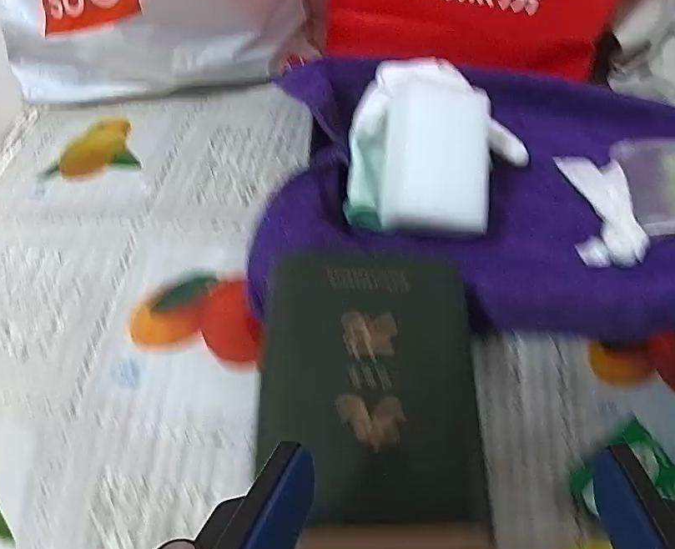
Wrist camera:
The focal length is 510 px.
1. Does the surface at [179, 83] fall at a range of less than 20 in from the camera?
yes
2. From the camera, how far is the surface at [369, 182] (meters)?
The camera is 0.276 m from the surface at [369, 182].
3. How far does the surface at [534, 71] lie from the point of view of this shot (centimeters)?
It's about 38.4 cm away.
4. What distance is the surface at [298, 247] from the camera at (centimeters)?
22.8 cm or so.
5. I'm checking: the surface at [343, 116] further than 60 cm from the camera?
no
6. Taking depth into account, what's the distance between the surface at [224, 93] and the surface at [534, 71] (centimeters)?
Roughly 25.3 cm.
